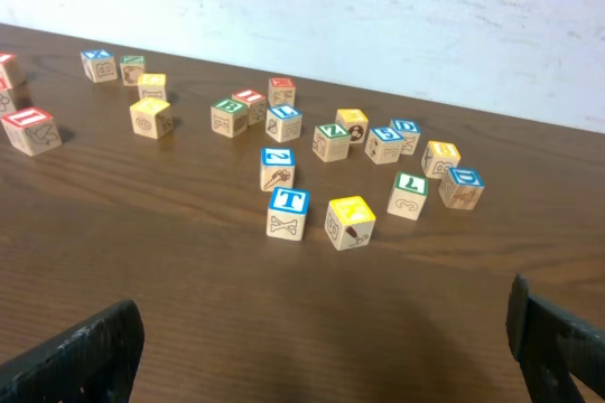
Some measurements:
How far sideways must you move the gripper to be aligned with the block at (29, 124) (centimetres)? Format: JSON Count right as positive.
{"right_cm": -26.2}
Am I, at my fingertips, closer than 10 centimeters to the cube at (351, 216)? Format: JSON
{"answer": false}
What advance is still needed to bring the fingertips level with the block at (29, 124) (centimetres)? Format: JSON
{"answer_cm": 24.6}
